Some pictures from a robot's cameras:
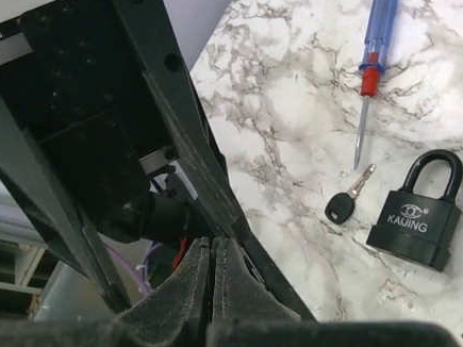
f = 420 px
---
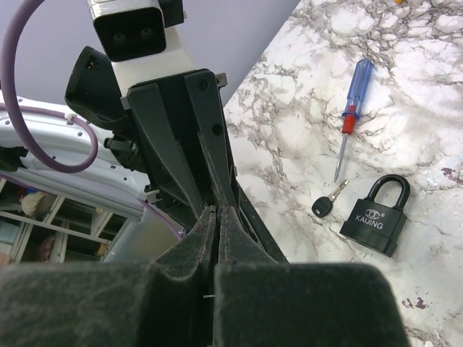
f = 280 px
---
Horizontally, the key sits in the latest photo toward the right.
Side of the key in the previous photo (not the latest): right.
